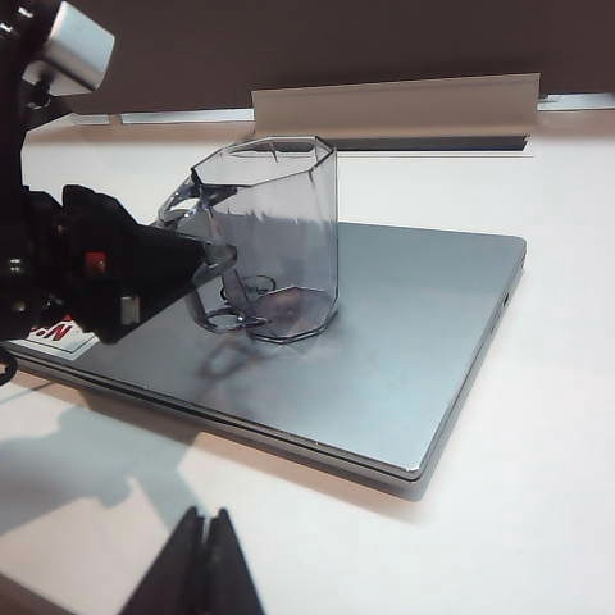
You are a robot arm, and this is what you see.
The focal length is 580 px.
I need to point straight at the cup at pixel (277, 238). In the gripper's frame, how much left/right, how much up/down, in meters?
Right by 0.012 m, down by 0.047 m.
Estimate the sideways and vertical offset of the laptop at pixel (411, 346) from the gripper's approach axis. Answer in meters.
Right by 0.088 m, down by 0.109 m.
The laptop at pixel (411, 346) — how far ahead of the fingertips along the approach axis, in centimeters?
20.6 cm.
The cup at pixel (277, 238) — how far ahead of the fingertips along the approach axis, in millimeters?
214 mm.
